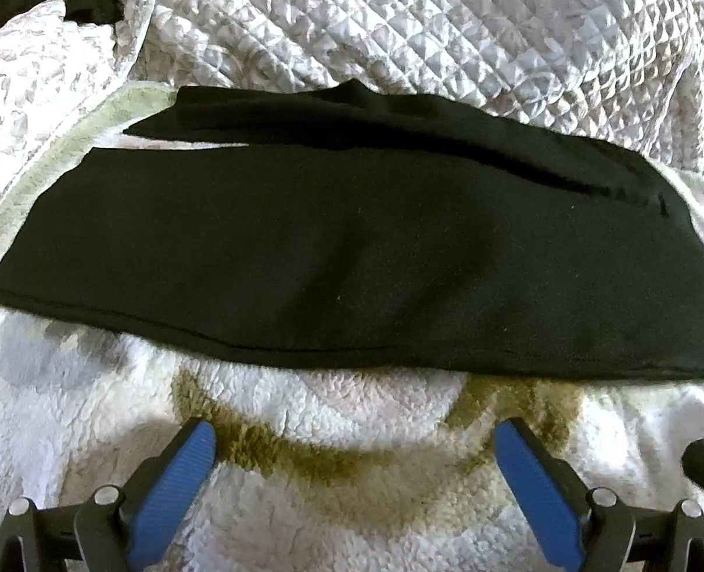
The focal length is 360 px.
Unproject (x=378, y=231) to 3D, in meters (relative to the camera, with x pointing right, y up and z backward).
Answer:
(0.013, 0.028, -0.179)

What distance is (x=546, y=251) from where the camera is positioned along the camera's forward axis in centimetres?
17.6

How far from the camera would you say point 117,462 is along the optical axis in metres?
0.089

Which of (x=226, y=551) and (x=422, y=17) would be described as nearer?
(x=226, y=551)

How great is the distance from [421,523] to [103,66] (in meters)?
0.498

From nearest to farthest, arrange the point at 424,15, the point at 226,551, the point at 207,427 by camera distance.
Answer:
the point at 226,551 → the point at 207,427 → the point at 424,15

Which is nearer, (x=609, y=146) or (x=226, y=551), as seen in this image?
(x=226, y=551)

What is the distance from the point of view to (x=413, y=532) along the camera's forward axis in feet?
0.289

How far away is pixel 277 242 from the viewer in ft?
0.551

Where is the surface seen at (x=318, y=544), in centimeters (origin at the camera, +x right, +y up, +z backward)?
(-1.0, -7.4, -8.3)

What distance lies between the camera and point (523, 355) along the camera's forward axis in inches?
5.06

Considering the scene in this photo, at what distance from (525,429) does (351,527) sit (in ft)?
0.200

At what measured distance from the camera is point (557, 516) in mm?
60

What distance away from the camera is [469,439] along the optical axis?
111mm

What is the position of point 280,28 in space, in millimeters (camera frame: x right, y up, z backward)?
(-83, 303, -333)

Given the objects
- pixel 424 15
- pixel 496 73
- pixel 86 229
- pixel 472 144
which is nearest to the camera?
pixel 86 229

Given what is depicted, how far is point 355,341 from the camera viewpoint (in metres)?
0.132

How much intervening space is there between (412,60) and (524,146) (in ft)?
0.646

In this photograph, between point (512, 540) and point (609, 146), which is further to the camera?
point (609, 146)

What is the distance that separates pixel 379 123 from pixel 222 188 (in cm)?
12.7

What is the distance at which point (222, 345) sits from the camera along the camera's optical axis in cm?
12.8

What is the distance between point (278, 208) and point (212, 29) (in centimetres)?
32.2

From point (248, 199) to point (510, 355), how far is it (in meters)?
0.155
